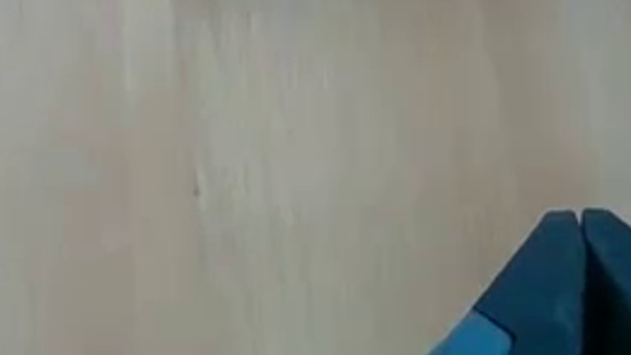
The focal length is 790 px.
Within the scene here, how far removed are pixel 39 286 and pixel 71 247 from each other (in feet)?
0.073

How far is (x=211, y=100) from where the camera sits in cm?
22.0

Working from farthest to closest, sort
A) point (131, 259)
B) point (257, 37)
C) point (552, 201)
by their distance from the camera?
point (131, 259) → point (257, 37) → point (552, 201)

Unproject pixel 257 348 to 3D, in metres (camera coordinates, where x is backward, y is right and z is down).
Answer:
(-0.213, -0.013, 0.044)

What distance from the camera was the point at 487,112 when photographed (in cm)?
20.0

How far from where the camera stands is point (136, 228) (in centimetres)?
38.7

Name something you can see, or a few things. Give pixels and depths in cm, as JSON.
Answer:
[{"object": "smooth pale-wood shelf panel", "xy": [513, 54], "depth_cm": 19.9}]

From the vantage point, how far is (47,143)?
1.315 feet

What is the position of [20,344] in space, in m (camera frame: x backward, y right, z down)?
(-0.398, -0.129, 0.074)

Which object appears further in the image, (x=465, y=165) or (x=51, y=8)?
(x=51, y=8)

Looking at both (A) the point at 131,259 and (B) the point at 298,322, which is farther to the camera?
(A) the point at 131,259

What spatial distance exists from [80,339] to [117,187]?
70 mm

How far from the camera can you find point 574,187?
0.194 meters

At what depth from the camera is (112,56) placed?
39.5 centimetres

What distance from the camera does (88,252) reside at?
0.393 m

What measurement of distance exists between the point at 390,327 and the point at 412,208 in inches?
1.20

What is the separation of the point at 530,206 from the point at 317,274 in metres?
0.058

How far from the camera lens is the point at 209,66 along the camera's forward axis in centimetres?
22.0
